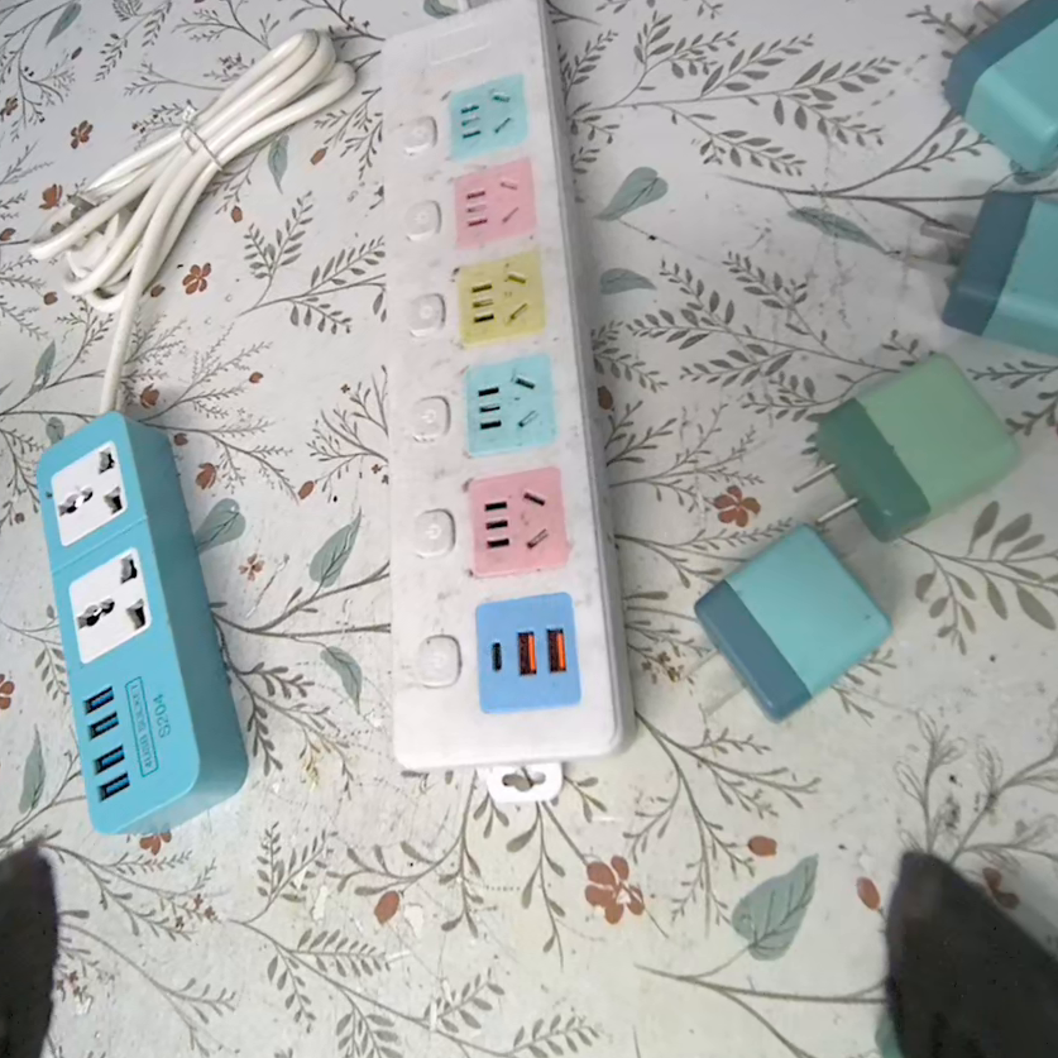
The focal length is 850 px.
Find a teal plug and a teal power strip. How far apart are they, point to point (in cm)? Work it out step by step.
Teal plug: at (1043, 77), depth ~ 29.4 cm
Teal power strip: at (142, 646), depth ~ 32.9 cm
Difference across the image ~ 37.8 cm
Depth difference = 32.9 - 29.4 = 3.5 cm
Straight-line distance = sqrt(difference across the image**2 + depth difference**2) = sqrt(37.8**2 + 3.5**2) = 38.0 cm
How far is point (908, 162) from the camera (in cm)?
32.7
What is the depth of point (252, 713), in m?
0.338
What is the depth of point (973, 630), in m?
0.268
